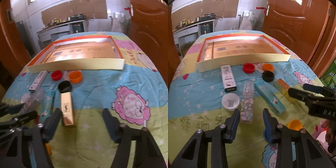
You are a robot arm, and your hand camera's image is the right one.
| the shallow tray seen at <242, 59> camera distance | 20.1 centimetres |
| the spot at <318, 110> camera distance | 7.6 centimetres |
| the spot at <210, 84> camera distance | 15.7 centimetres |
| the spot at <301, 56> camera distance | 56.4 centimetres |
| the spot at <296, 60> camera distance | 30.9 centimetres |
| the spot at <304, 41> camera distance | 48.2 centimetres |
